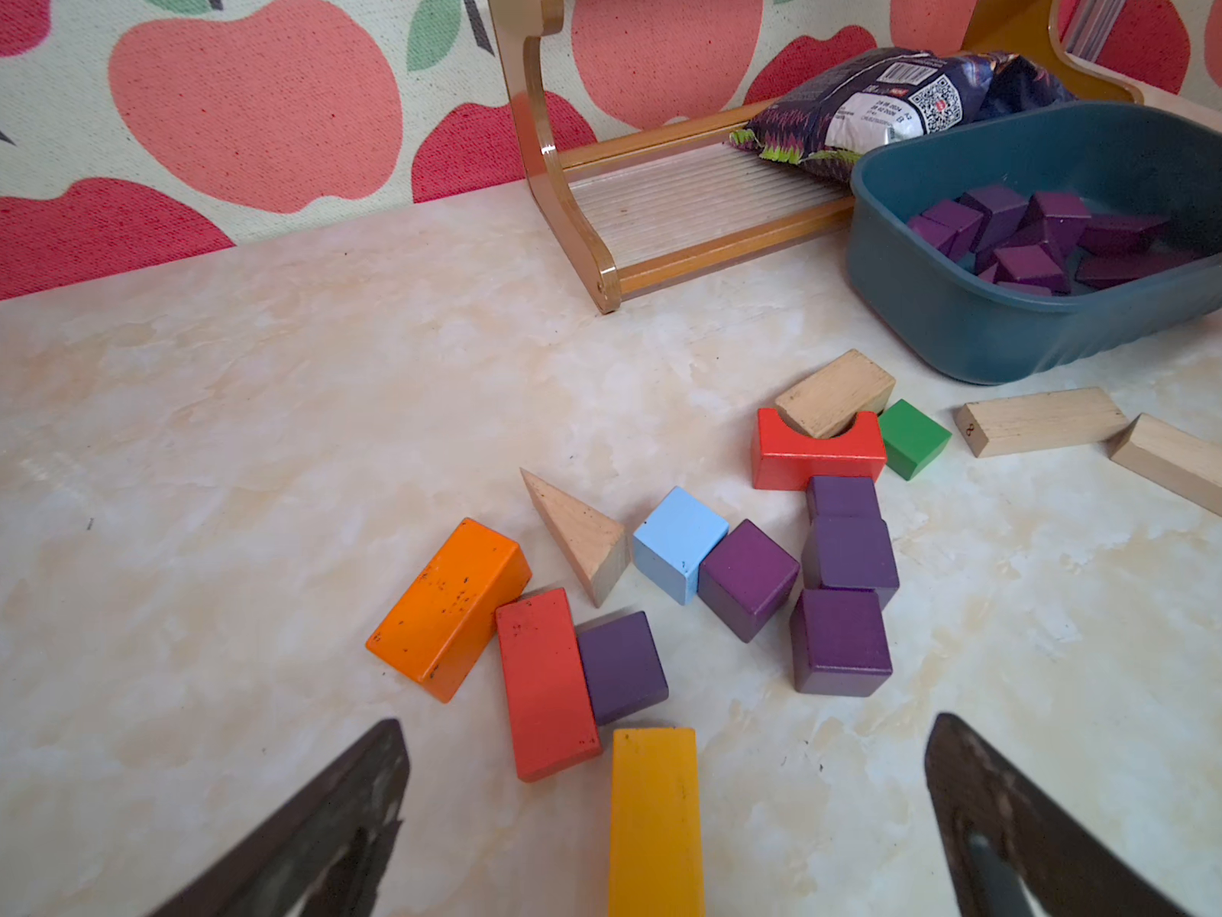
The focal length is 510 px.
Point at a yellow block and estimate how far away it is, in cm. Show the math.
Pixel: (654, 818)
Opposite edges: (611, 822), (700, 822)
Span in pixels = 700 - 611 = 89 px
Physical span ≈ 2.9 cm
Distance = focal length * physical span / span in pixels = 510 * 2.9 / 89 = 16.6 cm
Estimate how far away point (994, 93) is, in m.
0.365
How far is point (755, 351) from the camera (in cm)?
32.1
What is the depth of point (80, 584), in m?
0.241
